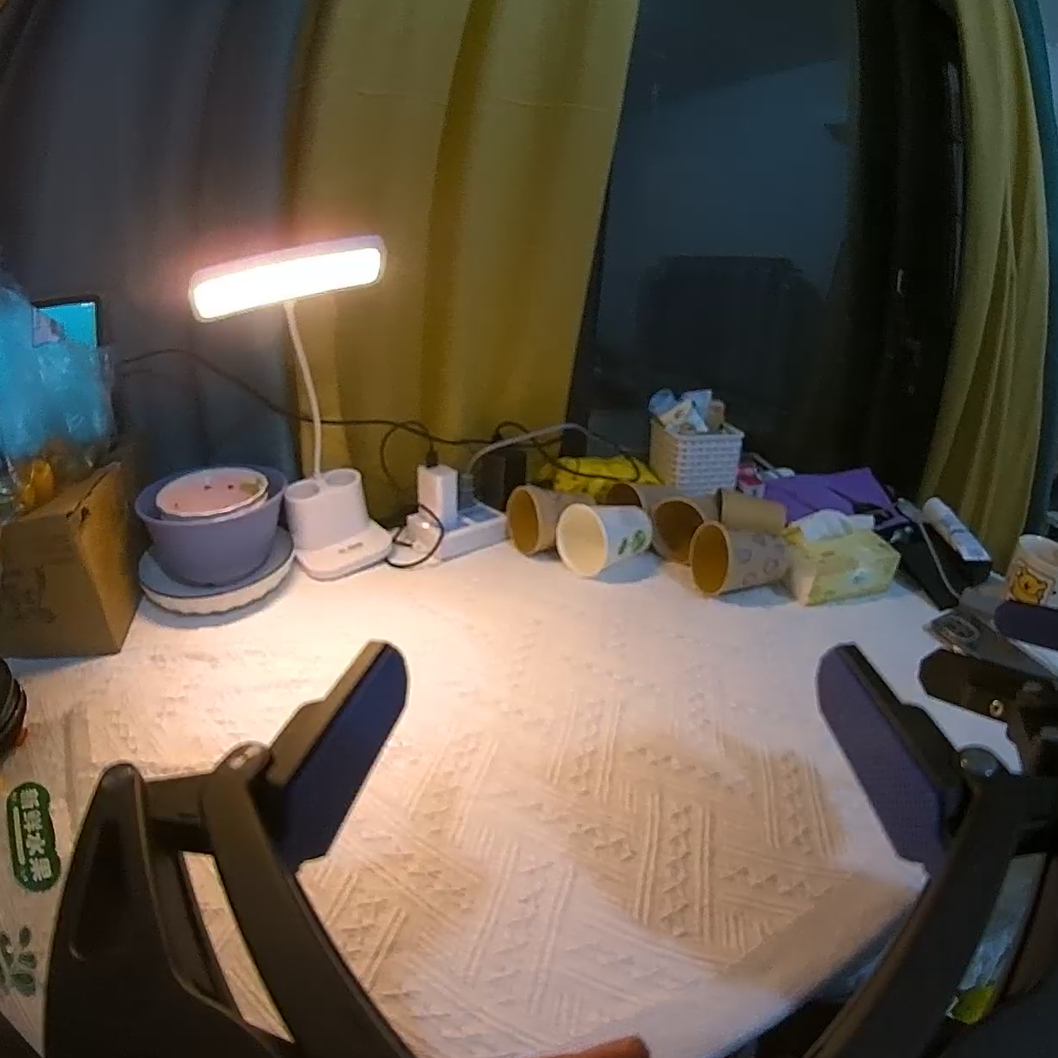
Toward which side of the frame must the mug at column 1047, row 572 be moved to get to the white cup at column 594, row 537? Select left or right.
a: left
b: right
a
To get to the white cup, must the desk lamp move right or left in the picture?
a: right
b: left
a
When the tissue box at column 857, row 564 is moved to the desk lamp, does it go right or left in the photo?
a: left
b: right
a
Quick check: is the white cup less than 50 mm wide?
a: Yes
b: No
b
